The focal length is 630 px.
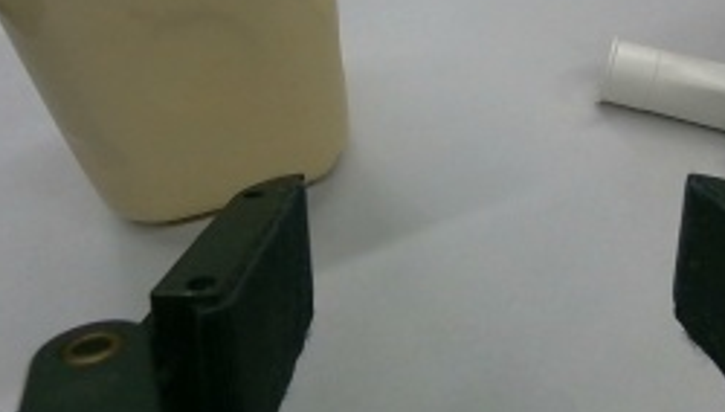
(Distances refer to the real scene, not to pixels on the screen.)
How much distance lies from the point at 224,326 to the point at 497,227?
0.150 m

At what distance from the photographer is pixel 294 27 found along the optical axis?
0.172 m

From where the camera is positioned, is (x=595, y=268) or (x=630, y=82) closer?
(x=595, y=268)

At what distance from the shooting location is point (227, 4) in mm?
159

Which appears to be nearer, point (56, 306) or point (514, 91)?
point (56, 306)

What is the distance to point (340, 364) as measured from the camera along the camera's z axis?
0.592ft

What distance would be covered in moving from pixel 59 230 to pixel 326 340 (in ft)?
0.330

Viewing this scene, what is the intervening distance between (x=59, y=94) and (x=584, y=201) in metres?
0.163

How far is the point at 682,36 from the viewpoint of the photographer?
275 mm

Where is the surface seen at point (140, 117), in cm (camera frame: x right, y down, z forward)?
(-5.9, -2.4, 17.8)

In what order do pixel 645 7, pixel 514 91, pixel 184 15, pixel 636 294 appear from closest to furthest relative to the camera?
1. pixel 184 15
2. pixel 636 294
3. pixel 514 91
4. pixel 645 7

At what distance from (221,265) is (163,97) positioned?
0.109 meters

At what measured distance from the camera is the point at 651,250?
197 mm

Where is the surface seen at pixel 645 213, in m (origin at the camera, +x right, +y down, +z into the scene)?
(0.098, 0.003, 0.207)

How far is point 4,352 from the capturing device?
0.629 feet

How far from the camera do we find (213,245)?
0.275 ft

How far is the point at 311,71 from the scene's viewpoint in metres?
0.186

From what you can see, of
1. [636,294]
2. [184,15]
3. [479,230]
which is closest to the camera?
[184,15]

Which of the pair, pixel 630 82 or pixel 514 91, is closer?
pixel 630 82

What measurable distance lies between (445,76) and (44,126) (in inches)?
6.26

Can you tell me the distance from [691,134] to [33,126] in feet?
0.841

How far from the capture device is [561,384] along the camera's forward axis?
0.170 meters

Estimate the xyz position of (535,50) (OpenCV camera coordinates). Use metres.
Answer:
(0.078, -0.070, 0.274)
